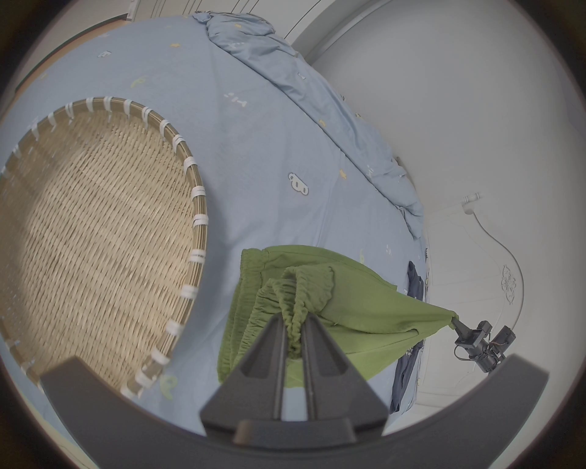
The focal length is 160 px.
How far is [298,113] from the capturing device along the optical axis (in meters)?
0.38

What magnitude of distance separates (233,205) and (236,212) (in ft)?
0.04

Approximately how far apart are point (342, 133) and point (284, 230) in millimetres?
429

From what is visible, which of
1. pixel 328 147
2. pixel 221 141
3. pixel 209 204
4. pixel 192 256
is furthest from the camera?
pixel 328 147

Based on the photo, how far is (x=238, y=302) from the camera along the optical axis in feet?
0.55

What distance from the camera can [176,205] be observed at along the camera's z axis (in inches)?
5.58

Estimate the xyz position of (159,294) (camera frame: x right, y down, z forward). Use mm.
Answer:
(-135, 60, 122)

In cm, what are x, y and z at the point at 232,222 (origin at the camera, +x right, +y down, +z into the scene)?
(-8.0, -1.5, 20.0)

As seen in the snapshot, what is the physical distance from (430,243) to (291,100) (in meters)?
1.29

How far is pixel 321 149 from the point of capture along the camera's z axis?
1.267 ft

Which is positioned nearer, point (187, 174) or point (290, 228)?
point (187, 174)

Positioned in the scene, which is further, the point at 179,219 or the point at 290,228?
the point at 290,228

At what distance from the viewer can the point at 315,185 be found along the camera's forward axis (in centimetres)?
32.8

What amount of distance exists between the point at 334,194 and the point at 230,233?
26.4 cm

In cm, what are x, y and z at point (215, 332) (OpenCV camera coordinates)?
(-9.0, 11.3, 15.2)

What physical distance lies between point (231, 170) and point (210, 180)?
3.7 cm

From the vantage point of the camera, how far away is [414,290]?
54.7 centimetres

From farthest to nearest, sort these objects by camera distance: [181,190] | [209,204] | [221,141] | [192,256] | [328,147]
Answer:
[328,147] → [221,141] → [209,204] → [181,190] → [192,256]

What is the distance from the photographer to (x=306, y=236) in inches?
10.84

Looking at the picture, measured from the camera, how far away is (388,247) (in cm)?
50.0

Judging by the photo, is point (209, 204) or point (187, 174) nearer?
point (187, 174)

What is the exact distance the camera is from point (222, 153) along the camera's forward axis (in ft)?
0.70
